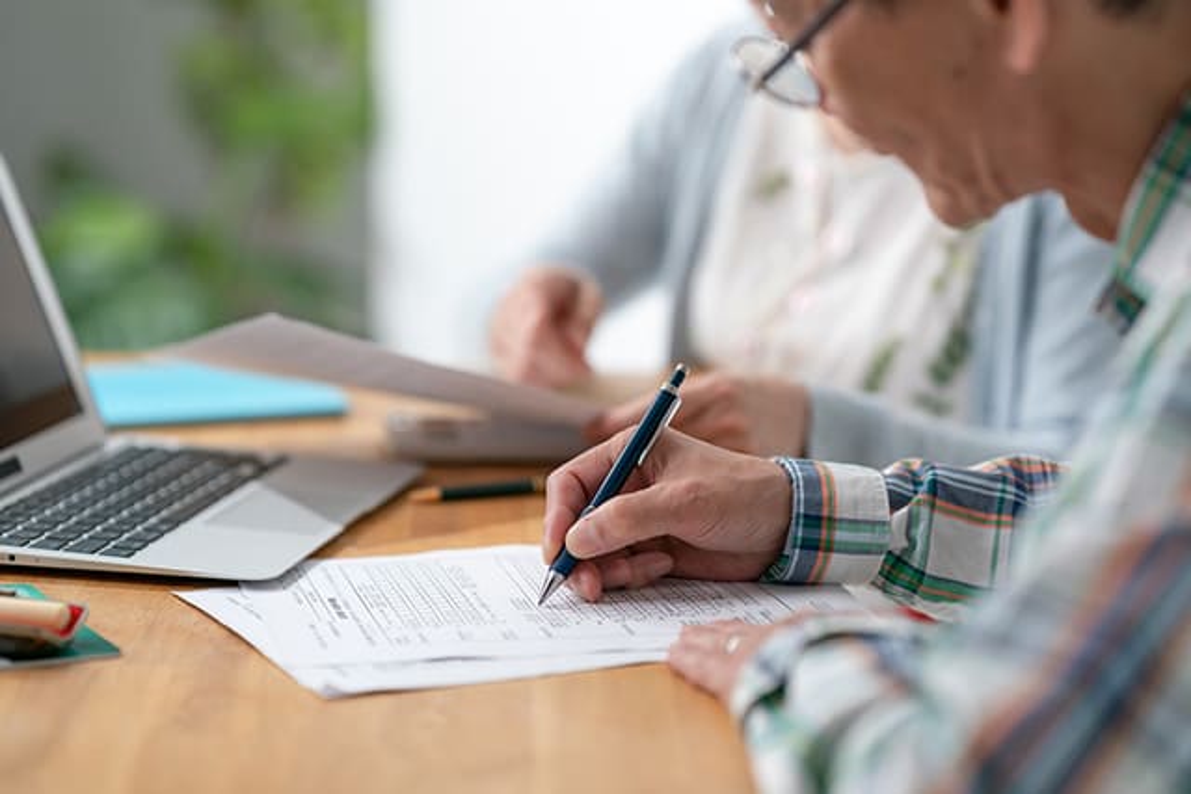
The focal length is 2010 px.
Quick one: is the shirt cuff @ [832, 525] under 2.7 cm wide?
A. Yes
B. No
B
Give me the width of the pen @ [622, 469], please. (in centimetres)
1.0 cm
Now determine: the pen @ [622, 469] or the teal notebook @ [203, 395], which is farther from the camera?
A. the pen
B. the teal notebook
B
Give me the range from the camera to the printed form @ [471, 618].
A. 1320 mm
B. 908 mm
B
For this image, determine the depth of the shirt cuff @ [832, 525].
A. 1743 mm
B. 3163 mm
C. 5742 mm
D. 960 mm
D
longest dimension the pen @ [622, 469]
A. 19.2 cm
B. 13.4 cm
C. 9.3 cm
B
